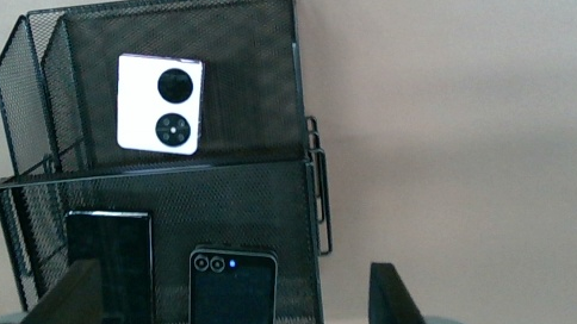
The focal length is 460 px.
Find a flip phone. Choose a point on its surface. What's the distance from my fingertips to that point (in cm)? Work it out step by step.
Where the fingertips would meet: at (239, 274), depth ≈ 16.4 cm
Flip phone: at (233, 293), depth ≈ 38.0 cm
Forward = object depth − fingertip depth = 38.0 − 16.4 = 21.6 cm
Right of the fingertips ≈ -2.0 cm
Down from the fingertips ≈ 9.5 cm
Straight-line distance = √(forward² + right² + down²) = √(21.6² + (-2.0)² + 9.5²) = 23.7 cm
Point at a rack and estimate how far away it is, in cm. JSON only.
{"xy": [160, 0], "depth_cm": 46.4}
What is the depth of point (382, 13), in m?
0.47
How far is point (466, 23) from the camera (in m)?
0.47
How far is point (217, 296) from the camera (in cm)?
38.2
